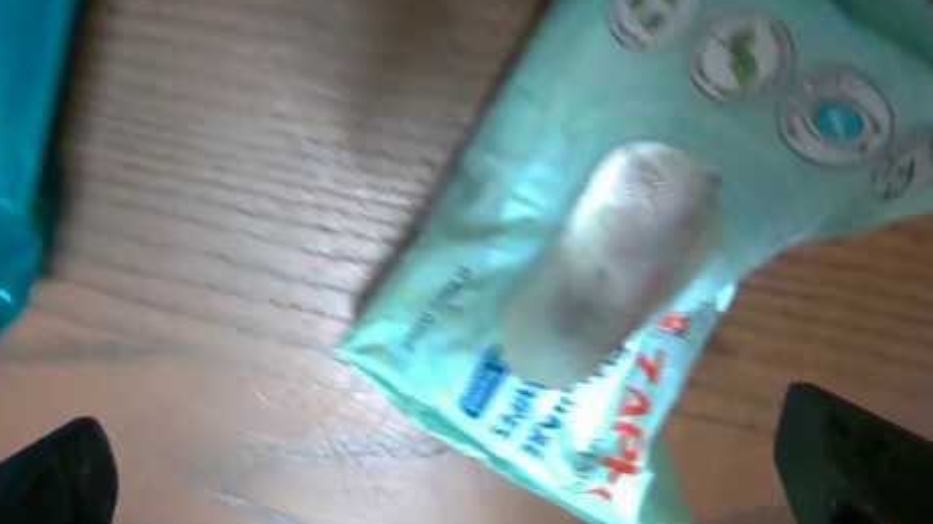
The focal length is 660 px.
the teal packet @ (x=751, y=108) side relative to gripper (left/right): right
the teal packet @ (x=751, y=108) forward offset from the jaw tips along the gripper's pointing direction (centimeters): 2.5
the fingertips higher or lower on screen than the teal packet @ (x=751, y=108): lower
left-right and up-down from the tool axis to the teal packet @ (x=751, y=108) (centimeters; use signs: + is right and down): [4.9, -4.5]
